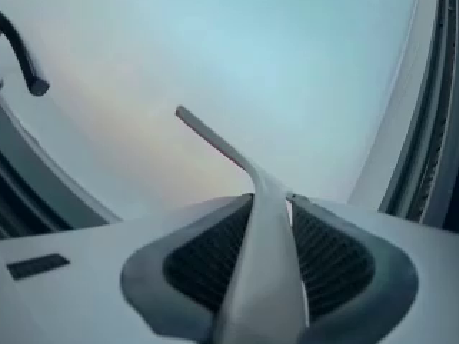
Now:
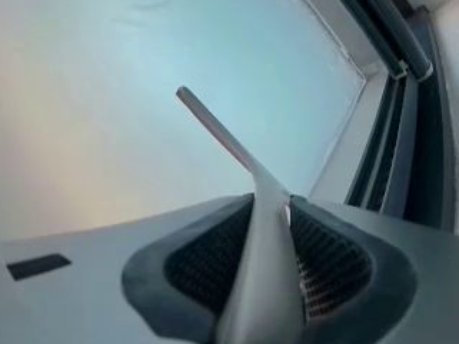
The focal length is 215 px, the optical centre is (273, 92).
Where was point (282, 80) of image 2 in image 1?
out of view
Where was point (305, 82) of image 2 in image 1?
out of view
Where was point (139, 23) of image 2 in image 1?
out of view
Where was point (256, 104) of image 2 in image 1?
out of view
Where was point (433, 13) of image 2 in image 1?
out of view
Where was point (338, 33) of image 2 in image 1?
out of view
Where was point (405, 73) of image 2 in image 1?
out of view
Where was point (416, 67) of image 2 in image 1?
out of view
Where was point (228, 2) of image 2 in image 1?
out of view
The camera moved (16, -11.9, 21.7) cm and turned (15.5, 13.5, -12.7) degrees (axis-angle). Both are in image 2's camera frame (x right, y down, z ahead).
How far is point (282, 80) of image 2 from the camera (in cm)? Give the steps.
Match in image 1: out of view, so can't triangulate
Depth ≈ 25.1 cm
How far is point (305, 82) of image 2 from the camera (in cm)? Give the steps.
Match in image 1: out of view, so can't triangulate
Depth ≈ 27.6 cm
